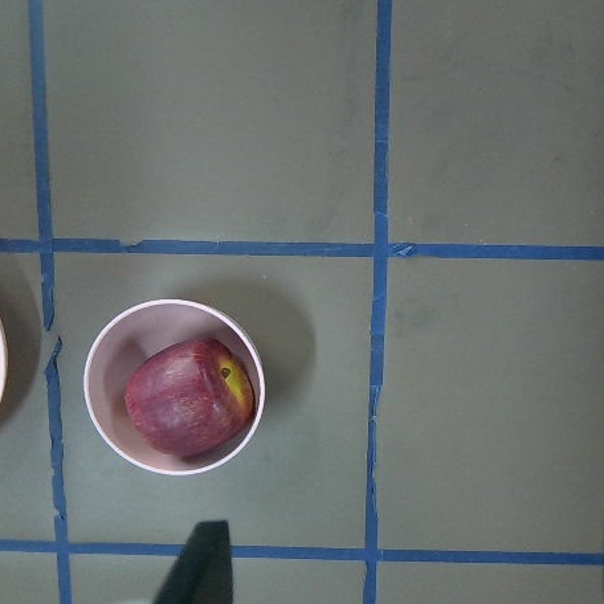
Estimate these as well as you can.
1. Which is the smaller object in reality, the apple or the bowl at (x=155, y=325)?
the apple
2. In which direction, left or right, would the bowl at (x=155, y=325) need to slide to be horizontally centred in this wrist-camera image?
right
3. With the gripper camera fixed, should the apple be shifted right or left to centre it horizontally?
right
